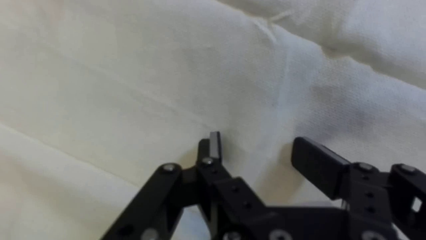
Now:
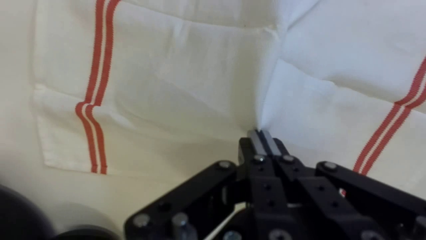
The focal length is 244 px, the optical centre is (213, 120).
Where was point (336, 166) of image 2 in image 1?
on the gripper
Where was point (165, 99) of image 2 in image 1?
hidden
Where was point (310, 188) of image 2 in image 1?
on the gripper
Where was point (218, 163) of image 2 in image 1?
on the gripper
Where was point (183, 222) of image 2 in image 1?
on the gripper
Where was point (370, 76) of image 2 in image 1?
out of view
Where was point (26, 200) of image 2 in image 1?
out of view
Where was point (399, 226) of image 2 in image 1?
on the gripper
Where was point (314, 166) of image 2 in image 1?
on the gripper
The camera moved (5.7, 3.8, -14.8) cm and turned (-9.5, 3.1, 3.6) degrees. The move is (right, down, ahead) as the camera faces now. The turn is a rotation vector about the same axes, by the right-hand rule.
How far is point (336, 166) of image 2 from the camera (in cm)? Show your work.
In image 1: it moves with the camera, so can't triangulate
Depth by eye ≈ 11.9 cm
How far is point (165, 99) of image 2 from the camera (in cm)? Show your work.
In image 1: hidden, so can't triangulate
Depth by eye ≈ 31.6 cm
